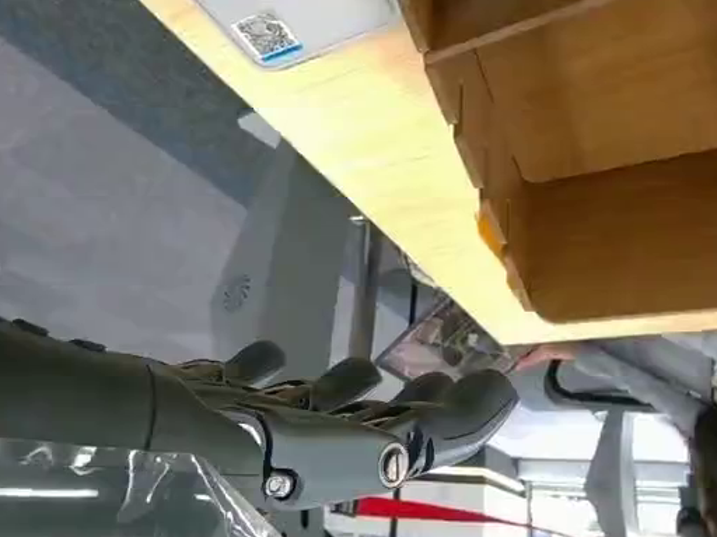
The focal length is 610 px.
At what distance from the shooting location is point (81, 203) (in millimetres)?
1996

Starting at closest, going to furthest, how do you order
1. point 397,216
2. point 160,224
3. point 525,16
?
point 525,16 → point 397,216 → point 160,224

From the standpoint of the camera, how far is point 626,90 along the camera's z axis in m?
0.215

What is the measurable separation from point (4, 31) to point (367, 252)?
1.027 metres

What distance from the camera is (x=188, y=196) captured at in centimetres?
190.1

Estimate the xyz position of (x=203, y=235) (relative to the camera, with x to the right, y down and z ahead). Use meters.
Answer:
(-0.557, -0.119, 2.148)

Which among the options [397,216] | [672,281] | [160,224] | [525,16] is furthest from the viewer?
[160,224]

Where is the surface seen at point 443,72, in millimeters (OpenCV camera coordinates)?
(26, -61, 188)

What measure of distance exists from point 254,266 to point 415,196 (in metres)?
0.858

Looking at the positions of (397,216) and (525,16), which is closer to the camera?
(525,16)

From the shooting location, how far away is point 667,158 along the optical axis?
0.749ft

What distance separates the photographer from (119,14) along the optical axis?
124.2 centimetres

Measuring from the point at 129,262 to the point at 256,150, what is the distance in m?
1.036

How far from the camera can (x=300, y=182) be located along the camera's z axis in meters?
1.313

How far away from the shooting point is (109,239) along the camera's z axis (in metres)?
2.244

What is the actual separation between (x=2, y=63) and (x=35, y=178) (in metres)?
0.551

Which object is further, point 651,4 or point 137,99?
point 137,99

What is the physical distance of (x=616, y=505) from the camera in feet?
9.625

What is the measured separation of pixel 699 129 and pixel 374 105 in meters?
0.170

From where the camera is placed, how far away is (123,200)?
1959 millimetres

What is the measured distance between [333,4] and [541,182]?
0.111 metres

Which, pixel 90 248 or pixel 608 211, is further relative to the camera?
pixel 90 248

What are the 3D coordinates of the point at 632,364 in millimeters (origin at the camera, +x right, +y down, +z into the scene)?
(429, 150, 975)
